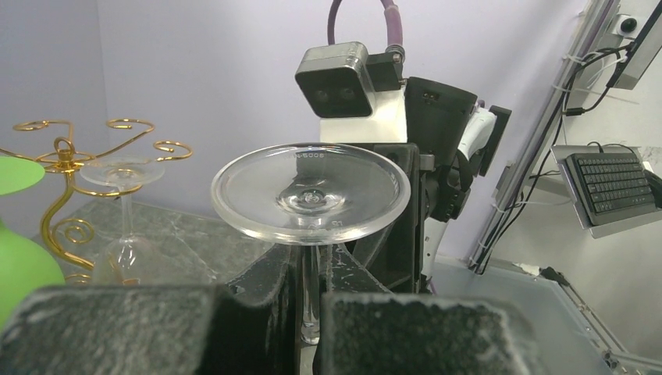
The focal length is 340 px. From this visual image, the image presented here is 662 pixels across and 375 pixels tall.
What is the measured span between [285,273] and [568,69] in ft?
2.690

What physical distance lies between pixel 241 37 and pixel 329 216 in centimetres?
72.6

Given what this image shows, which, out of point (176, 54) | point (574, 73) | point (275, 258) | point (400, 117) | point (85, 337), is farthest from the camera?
point (176, 54)

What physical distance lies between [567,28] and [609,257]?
72.7cm

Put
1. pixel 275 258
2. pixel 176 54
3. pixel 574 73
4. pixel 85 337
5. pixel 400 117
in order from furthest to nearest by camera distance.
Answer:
pixel 176 54
pixel 574 73
pixel 400 117
pixel 275 258
pixel 85 337

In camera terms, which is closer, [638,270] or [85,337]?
[85,337]

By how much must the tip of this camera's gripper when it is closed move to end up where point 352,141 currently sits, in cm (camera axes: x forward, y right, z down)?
(6.7, 2.0, -4.9)

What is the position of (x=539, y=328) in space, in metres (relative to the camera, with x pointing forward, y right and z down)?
(0.734, 0.460, 0.306)

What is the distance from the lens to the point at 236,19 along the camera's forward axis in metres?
0.711

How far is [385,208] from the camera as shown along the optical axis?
0.109 meters

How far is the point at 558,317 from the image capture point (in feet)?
2.572

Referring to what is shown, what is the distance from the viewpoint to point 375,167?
13.2cm

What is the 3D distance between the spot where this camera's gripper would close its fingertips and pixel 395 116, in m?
0.098

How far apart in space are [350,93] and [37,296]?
0.181 metres

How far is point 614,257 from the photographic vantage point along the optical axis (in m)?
1.004

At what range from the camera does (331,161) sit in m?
0.138

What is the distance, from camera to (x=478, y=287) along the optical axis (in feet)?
2.709

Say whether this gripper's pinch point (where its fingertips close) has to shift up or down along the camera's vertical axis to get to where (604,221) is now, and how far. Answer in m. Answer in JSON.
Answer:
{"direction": "down", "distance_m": 0.044}

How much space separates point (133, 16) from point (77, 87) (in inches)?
7.70

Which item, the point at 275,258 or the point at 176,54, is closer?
the point at 275,258

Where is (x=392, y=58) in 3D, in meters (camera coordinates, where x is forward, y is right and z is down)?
(0.188, 0.035, -0.074)

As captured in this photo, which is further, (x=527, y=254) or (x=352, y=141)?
(x=527, y=254)

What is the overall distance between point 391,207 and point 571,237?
1137 millimetres

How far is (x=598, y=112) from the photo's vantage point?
758mm

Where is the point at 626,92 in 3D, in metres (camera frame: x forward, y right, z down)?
(0.737, 0.656, -0.215)

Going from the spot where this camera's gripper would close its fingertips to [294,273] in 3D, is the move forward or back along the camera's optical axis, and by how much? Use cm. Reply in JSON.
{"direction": "back", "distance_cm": 5.8}

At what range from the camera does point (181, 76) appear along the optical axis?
2.536 feet
